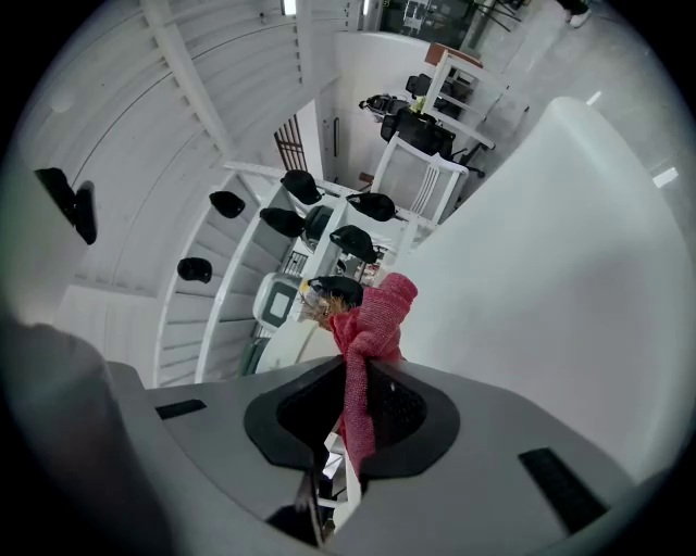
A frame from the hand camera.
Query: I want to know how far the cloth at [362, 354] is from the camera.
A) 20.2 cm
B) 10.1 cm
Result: B
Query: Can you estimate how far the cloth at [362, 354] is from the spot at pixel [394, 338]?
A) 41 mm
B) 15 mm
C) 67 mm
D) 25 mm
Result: D
